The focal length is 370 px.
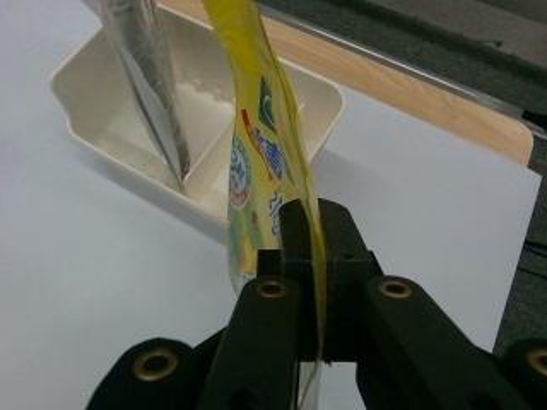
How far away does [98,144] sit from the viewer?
383mm

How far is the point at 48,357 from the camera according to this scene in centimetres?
31.4

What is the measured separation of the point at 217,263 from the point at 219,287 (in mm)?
22

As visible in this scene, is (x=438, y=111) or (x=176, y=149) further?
(x=438, y=111)

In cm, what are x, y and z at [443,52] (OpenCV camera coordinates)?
(57.8, -52.0, 124.7)

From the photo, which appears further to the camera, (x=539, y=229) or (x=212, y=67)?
(x=539, y=229)

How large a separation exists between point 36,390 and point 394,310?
0.35 meters

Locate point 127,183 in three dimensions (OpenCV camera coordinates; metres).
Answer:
(-0.148, -0.022, 0.379)

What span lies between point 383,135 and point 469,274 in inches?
6.48

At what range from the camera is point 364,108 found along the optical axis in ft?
1.36

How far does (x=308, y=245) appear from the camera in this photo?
86 millimetres

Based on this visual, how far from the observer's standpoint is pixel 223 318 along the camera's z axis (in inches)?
12.96

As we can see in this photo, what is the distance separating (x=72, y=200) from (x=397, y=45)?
3.978 feet

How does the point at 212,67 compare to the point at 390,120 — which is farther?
the point at 390,120

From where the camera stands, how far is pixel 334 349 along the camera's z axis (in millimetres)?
79

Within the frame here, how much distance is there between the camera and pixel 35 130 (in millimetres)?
402

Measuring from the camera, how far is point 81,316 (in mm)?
328
